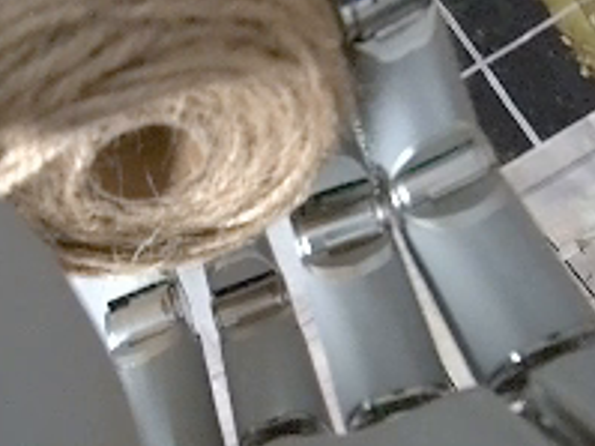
* **point 171,375 range from camera:** 5 in
* **camera proximity point 112,76 vs point 366,70:** point 112,76
* **depth order point 530,148 vs point 73,246 - farther:** point 530,148
* **distance from point 25,88 to point 73,246:** 1 in
* **point 25,88 distance from viewpoint:** 3 in
